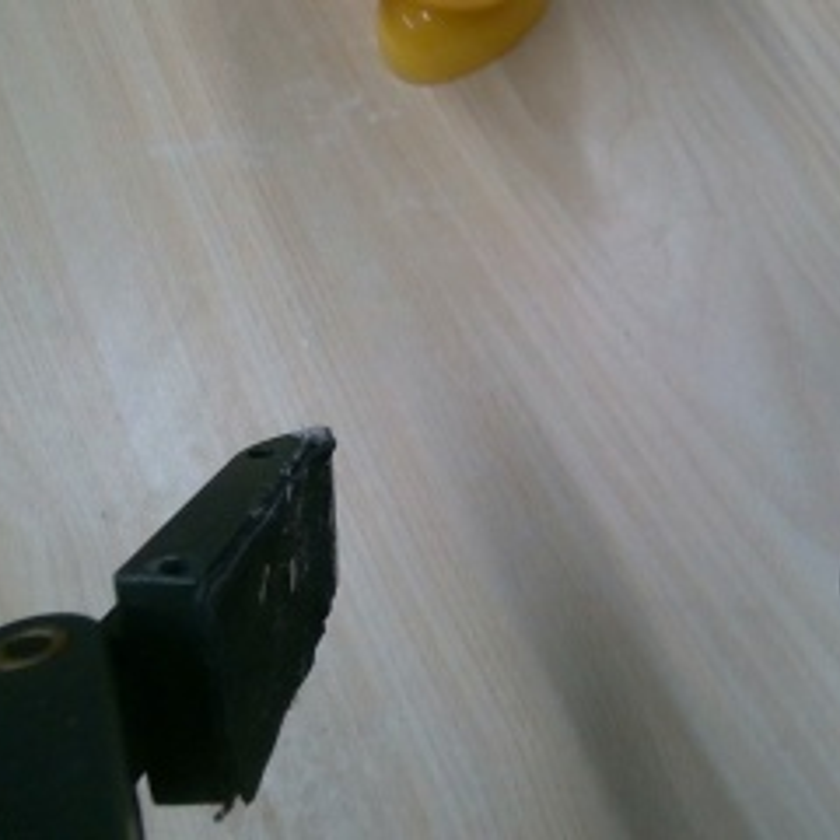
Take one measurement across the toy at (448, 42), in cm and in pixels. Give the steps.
Physical size ≈ 3.6 cm
Endpoints: (379, 42), (516, 42)
Size in pixels = 516 - 379 = 137 px
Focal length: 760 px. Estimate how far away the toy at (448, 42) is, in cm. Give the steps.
Depth = focal length * physical size / size in pixels = 760 * 3.6 / 137 = 20.0 cm
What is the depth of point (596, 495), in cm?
17.4
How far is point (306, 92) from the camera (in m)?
0.203
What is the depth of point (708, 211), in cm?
19.1
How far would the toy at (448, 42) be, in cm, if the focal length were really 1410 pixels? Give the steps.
Depth = focal length * physical size / size in pixels = 1410 * 3.6 / 137 = 37.1 cm
